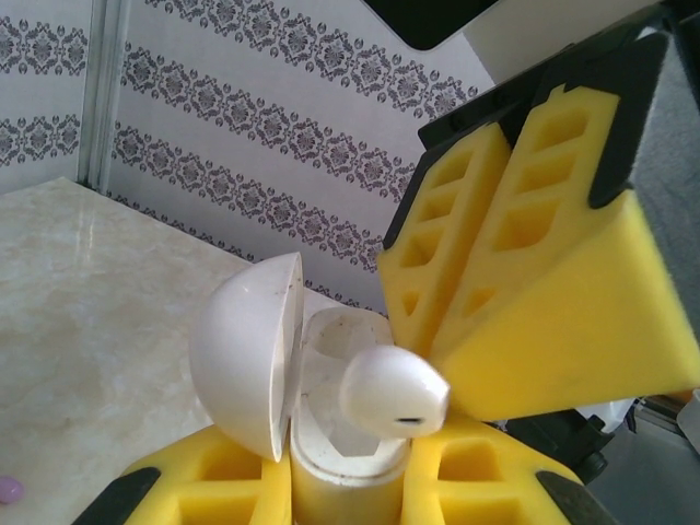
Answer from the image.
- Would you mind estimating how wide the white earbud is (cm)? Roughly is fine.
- 2 cm
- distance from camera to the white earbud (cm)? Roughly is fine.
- 7 cm
